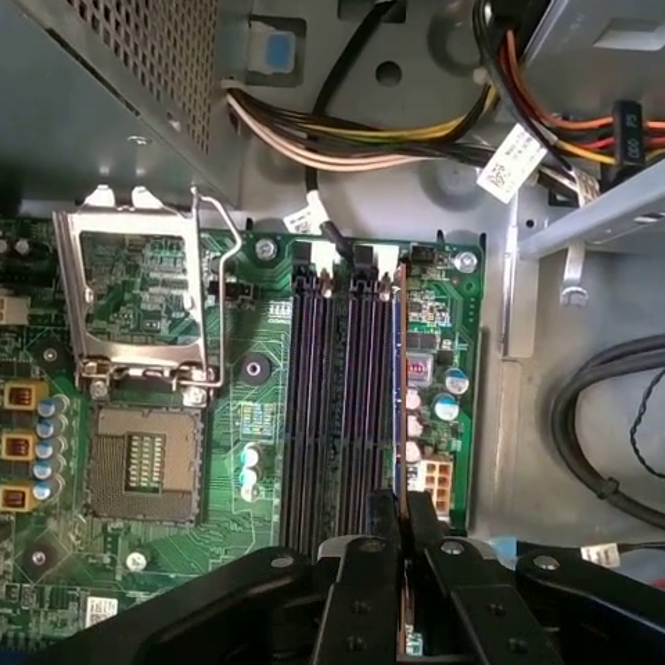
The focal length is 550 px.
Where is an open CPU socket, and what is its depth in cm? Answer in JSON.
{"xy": [146, 466], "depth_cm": 19.9}
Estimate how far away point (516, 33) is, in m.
0.152
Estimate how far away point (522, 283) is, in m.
0.202
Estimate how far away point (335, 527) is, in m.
0.195
